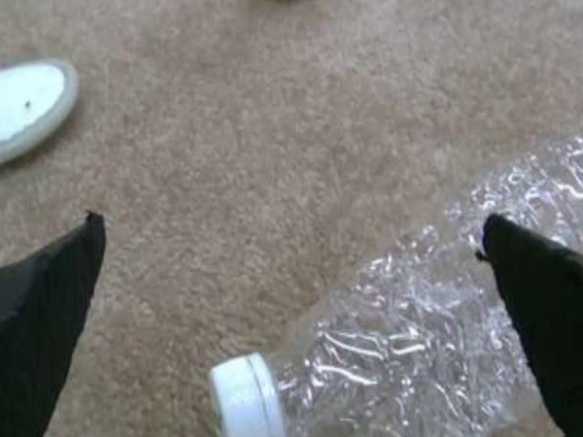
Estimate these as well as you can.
Question: The spot at column 190, row 380 further away than the spot at column 567, row 121?
(A) No
(B) Yes
Answer: A

Question: Quick one: the spot at column 240, row 102 or the spot at column 176, row 323, which is farther out from the camera?
(A) the spot at column 240, row 102
(B) the spot at column 176, row 323
Answer: A

Question: From the camera, how far is the spot at column 8, row 74?
(A) 32 cm
(B) 64 cm
Answer: A

Question: What's the as-the-crow-flies distance from the spot at column 134, row 78 to the spot at column 405, row 61?
(A) 21 cm
(B) 36 cm
Answer: A

Question: Estimate depth: the spot at column 405, row 61.
(A) 158 cm
(B) 18 cm
(C) 76 cm
(D) 37 cm
Answer: D

